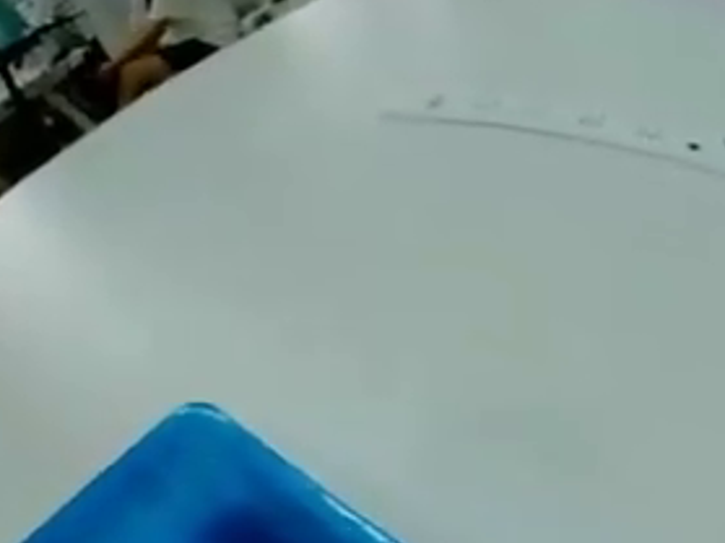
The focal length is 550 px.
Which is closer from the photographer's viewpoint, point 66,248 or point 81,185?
point 66,248

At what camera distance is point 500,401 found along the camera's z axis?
199 mm

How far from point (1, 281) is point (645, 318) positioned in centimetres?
44.9

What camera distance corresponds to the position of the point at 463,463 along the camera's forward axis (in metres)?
0.18

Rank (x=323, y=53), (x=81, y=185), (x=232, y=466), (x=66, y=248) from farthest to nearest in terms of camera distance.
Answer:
(x=323, y=53) → (x=81, y=185) → (x=66, y=248) → (x=232, y=466)

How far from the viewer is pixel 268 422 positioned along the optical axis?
0.21m

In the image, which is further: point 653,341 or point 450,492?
point 653,341

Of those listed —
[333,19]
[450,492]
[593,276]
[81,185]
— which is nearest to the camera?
[450,492]

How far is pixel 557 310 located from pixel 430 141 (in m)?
0.18

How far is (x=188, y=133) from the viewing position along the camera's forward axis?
518 millimetres

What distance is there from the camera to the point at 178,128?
54.5cm

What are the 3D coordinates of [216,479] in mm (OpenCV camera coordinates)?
(-45, 66, 161)

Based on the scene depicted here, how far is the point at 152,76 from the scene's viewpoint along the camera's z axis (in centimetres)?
190.7

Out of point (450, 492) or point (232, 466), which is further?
point (450, 492)

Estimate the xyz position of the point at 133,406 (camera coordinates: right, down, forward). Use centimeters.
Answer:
(-10.5, 6.3, 23.4)

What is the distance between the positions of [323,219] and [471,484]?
0.623ft

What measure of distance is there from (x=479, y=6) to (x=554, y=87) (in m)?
0.32

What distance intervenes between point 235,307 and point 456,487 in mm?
151

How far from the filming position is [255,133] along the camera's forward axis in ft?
1.53

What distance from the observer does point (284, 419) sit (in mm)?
212

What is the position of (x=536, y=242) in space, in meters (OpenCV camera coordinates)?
(0.088, -0.016, 0.267)

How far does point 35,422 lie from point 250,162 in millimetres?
256

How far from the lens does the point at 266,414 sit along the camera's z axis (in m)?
0.22
